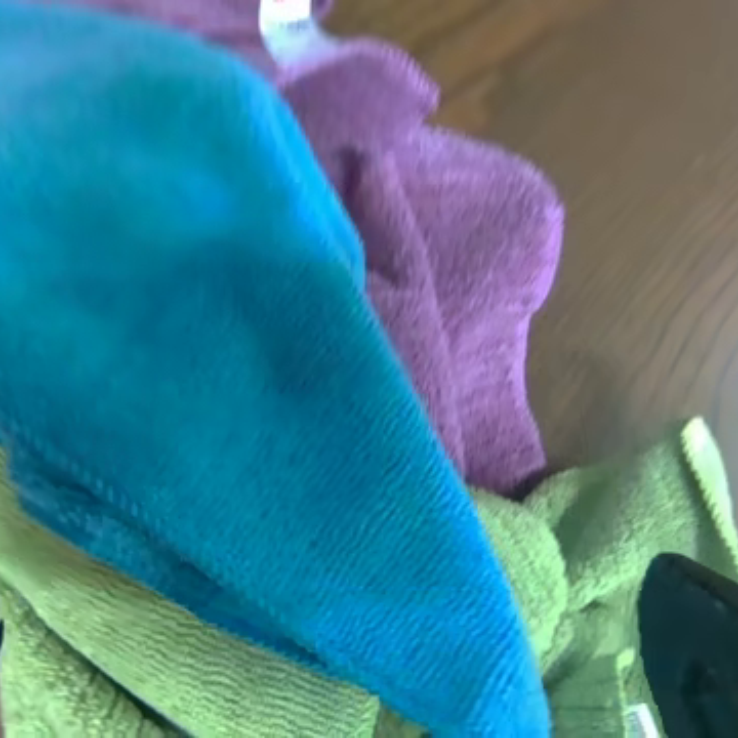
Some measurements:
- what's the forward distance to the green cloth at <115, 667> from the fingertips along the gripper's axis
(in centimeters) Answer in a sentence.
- For the fingertips to be even with the green cloth at <115, 667>, the arm must advance 4.1 cm.
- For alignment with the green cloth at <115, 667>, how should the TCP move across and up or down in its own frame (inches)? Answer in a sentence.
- It's 1.8 in left and 2.3 in down in the gripper's frame.
